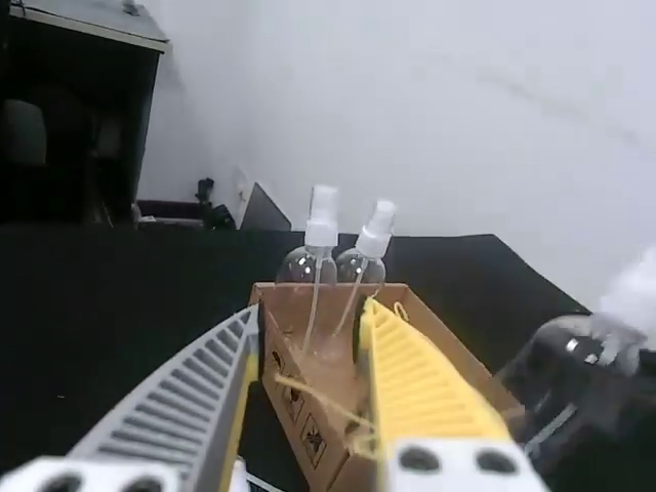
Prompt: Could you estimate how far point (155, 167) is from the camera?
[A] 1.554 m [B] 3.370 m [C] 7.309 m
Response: [A]

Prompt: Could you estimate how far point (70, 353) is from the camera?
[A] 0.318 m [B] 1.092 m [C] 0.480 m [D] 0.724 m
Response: [A]

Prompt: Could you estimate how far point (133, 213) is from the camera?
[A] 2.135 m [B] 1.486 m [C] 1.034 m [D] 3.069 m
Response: [B]

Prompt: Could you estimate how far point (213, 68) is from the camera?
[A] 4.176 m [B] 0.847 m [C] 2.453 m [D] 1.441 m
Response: [D]

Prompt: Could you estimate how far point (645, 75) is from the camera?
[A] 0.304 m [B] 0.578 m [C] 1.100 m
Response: [B]

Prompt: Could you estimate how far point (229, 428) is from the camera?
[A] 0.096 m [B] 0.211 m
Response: [A]

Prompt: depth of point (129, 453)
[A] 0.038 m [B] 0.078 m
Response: [B]

